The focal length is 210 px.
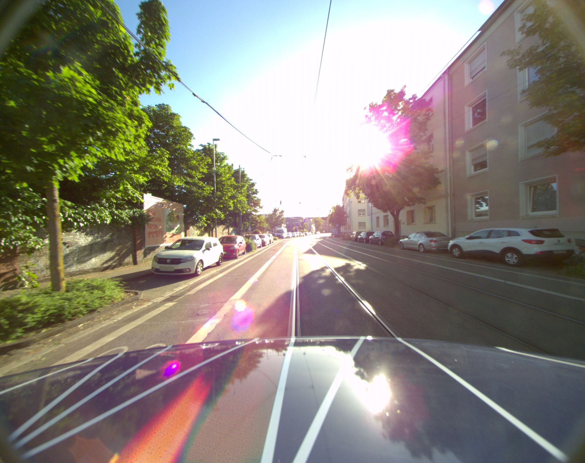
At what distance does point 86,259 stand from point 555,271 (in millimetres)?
18049

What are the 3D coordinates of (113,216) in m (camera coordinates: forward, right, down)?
(8.45, -7.42, -0.72)

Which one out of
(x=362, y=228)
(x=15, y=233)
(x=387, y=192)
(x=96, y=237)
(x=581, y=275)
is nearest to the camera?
(x=15, y=233)

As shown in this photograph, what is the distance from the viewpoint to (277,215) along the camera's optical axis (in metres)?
46.6

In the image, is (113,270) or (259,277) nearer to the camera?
(259,277)

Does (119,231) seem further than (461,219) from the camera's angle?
No

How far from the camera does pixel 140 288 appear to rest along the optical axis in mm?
6861

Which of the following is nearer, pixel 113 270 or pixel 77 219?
pixel 77 219

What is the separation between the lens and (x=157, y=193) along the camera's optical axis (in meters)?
14.2

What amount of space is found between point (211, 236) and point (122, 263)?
9.55 meters

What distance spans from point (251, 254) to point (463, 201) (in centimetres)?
1661

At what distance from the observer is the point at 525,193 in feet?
36.3

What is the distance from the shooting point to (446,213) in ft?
54.2

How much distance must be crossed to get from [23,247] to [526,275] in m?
16.1

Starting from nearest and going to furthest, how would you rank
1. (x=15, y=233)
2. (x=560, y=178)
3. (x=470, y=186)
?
(x=15, y=233) < (x=560, y=178) < (x=470, y=186)

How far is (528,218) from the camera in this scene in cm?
1102

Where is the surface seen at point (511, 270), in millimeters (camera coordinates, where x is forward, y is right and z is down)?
(8284, 8806, 1454)

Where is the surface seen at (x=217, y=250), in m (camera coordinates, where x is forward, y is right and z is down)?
(10.41, -3.84, 0.85)

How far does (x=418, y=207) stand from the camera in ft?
67.2

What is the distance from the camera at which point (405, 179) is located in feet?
54.7

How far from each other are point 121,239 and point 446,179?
71.0ft

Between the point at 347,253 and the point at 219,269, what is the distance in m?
9.08

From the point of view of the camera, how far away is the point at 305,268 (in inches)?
373
